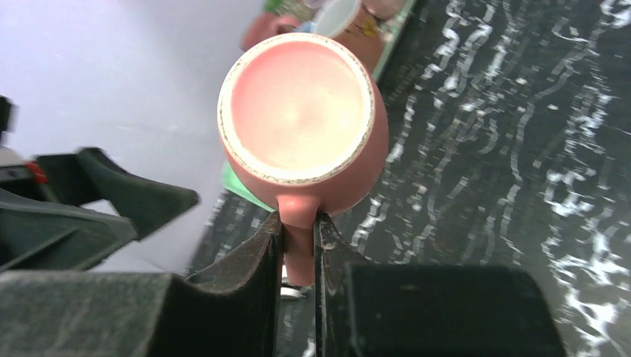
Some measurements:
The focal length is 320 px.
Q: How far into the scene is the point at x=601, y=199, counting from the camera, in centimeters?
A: 25.5 cm
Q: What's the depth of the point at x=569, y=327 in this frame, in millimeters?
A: 237 mm
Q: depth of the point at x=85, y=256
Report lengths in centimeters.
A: 19.4 cm
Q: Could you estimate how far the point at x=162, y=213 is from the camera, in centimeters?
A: 29.1 cm
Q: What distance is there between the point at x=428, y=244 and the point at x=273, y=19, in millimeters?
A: 468 mm
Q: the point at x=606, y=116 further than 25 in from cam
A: no
